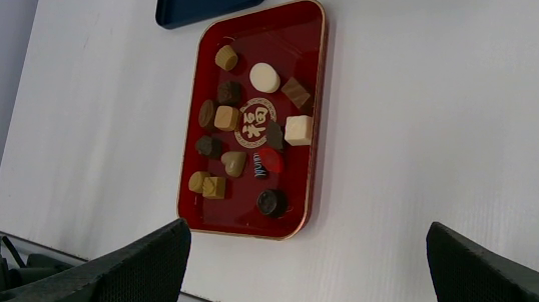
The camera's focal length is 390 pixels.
Estimate the camera's range to the chocolate seen at column 208, row 146. A rough figure will do. Answer: 42 cm
Determine the length of the red tray seen at column 283, row 36. A rough figure will do. Answer: 24 cm
Give an estimate of the distance between the chocolate seen at column 208, row 146 and the tan square seen at column 226, row 118. A rough figure will do. Answer: 4 cm
